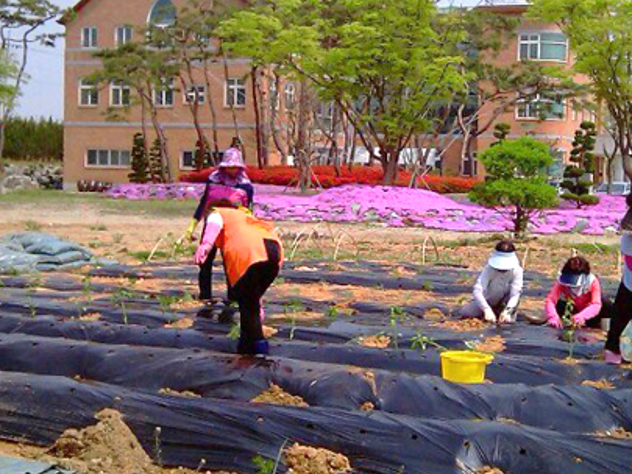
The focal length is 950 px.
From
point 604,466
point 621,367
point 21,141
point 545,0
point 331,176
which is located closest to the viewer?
point 604,466

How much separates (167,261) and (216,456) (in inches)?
274

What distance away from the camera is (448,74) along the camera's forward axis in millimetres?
24648

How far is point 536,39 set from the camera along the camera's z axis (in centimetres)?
3575

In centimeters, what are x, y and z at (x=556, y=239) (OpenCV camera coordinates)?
(411, 4, 1618)

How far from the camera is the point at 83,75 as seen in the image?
3757 cm

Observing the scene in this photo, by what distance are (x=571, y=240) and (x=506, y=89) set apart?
51.0ft

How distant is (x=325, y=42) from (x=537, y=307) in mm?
21917

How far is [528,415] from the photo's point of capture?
14.9 feet

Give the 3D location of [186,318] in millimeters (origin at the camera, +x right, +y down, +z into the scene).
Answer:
(-907, 574, 6757)

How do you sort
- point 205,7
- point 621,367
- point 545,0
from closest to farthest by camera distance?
point 621,367
point 545,0
point 205,7

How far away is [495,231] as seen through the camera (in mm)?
17660

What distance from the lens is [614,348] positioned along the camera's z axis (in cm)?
555

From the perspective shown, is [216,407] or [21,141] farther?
[21,141]

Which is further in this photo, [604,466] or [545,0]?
[545,0]

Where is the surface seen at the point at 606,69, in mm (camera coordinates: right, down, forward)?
(7439, -4300, 24058)

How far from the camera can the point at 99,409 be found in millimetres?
4502

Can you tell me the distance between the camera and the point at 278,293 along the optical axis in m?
8.44

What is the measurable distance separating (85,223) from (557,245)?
8.61 m

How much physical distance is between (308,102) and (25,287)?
2180 cm

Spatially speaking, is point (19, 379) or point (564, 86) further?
point (564, 86)

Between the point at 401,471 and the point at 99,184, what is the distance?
104ft

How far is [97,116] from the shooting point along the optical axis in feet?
123
